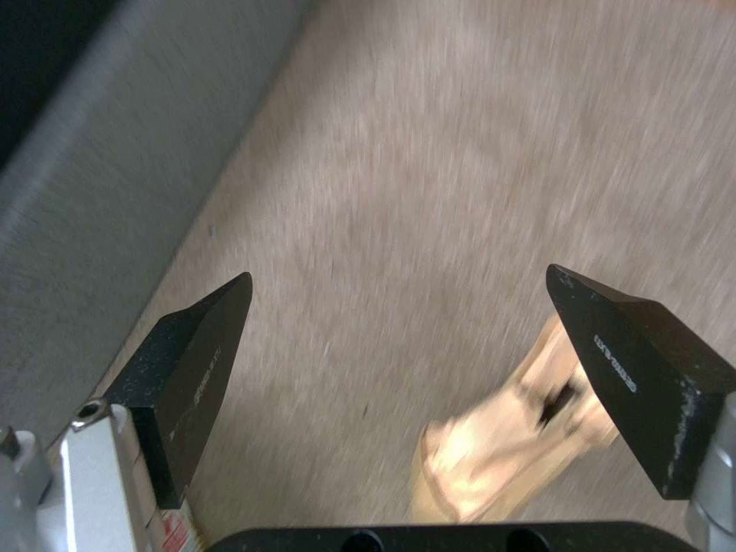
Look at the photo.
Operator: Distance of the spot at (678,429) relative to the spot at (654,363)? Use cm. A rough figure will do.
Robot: about 1 cm
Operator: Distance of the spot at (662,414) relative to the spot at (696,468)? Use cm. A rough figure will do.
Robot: about 1 cm
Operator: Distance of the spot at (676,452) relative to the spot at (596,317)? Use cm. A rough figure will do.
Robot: about 3 cm
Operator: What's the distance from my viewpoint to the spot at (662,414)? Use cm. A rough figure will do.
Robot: about 8 cm
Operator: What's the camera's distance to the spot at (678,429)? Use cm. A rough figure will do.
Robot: about 8 cm
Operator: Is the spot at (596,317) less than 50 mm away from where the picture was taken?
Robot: nope
